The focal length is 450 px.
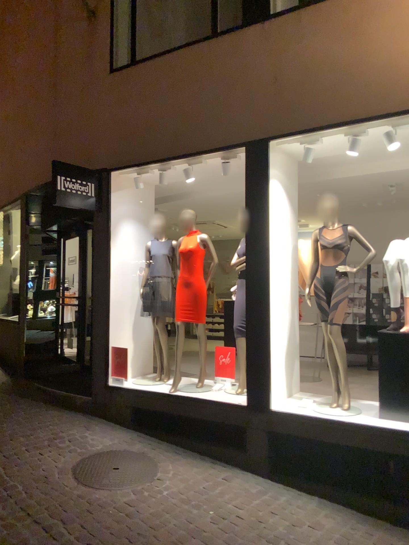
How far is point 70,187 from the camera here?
16.1 feet

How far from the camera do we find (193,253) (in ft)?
15.5

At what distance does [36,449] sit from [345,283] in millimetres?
3065

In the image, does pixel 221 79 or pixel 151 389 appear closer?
pixel 221 79

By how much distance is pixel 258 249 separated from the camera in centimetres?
424

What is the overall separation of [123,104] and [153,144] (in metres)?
0.62

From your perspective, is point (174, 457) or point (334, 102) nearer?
point (334, 102)

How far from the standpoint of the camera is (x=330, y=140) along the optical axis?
12.9ft

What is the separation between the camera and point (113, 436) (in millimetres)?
4375

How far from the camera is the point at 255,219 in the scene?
14.0ft

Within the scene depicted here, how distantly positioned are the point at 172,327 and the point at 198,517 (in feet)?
6.42

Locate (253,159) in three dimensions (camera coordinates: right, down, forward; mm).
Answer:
(467, -1001, 4234)

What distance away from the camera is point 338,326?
3.98 m

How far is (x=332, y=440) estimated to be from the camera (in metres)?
3.60

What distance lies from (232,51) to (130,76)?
4.04 feet

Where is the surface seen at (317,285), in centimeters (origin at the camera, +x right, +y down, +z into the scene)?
(102, 17, 405)

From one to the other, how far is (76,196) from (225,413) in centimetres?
277

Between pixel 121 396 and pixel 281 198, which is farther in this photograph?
pixel 121 396

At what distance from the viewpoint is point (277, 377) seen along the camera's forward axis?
4.09 meters

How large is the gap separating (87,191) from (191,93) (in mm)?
1519

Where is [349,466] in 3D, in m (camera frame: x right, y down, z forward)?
(1.13, 1.55, 3.52)

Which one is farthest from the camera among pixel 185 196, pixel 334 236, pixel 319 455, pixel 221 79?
pixel 185 196

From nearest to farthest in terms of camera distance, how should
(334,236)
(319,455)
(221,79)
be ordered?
(319,455) → (334,236) → (221,79)
